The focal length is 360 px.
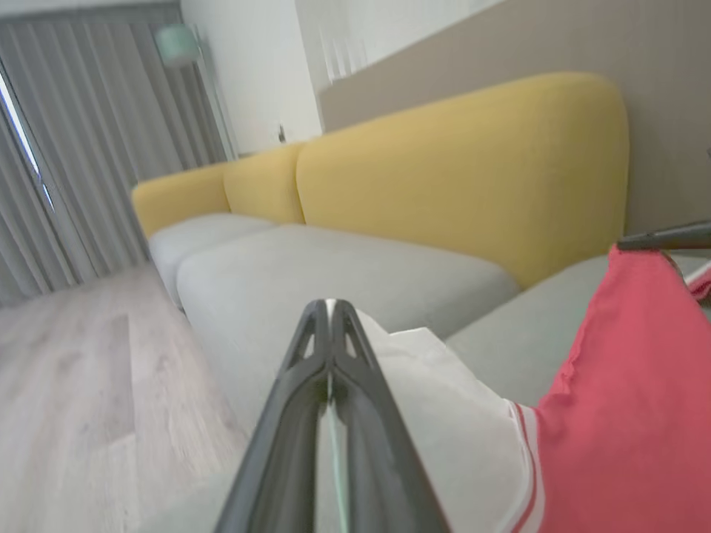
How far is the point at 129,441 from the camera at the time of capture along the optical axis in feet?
3.04

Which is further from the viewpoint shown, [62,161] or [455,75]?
[62,161]

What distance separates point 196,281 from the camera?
1.07m

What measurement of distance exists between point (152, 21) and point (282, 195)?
2448mm

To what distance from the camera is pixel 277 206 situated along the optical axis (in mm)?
1763

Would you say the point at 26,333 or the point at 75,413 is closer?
the point at 75,413

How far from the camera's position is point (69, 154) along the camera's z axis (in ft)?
8.81

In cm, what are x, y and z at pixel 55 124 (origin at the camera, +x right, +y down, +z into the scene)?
(-232.1, -110.8, 260.3)

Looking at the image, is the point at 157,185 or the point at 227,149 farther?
the point at 227,149

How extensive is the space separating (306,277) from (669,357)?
63.4 centimetres

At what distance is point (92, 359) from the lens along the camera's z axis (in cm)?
144.7

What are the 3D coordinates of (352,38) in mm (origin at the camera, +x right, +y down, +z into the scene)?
(-18, -1113, 1797)

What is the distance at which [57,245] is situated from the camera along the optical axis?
2.73 meters

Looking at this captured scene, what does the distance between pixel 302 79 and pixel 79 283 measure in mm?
2524

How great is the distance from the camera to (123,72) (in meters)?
2.80

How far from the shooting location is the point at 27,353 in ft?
5.36

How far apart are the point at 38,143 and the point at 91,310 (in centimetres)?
153.9
